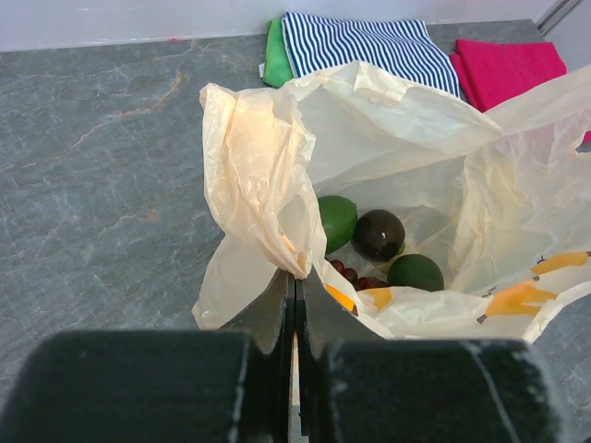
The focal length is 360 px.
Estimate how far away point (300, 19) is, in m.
0.557
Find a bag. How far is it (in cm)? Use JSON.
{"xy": [487, 189], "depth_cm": 33.7}
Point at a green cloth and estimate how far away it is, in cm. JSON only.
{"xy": [278, 73], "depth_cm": 52.9}
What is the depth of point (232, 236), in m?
0.128
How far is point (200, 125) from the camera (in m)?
0.491
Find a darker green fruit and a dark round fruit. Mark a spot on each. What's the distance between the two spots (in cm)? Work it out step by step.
Darker green fruit: pixel (337, 209), depth ~ 42.6 cm
Dark round fruit: pixel (379, 235), depth ~ 42.9 cm
Offset in the image plane ~ 5.8 cm
Depth offset = 42.9 - 42.6 = 0.3 cm
Straight-line distance = sqrt(offset in the image plane**2 + depth offset**2) = sqrt(5.8**2 + 0.3**2) = 5.8 cm
